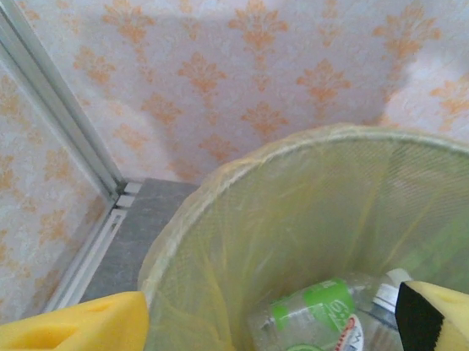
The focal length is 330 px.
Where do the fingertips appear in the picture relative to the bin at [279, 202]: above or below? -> below
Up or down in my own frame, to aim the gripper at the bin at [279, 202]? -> down
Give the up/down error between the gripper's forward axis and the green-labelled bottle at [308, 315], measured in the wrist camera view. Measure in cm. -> down by 16.5 centimetres
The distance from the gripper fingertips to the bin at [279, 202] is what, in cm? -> 15.5 centimetres
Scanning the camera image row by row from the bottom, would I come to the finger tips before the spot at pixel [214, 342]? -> no
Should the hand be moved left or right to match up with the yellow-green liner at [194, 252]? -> left
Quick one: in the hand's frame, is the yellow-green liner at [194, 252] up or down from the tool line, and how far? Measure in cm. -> down by 5.3 centimetres
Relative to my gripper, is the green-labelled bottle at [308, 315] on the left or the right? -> right
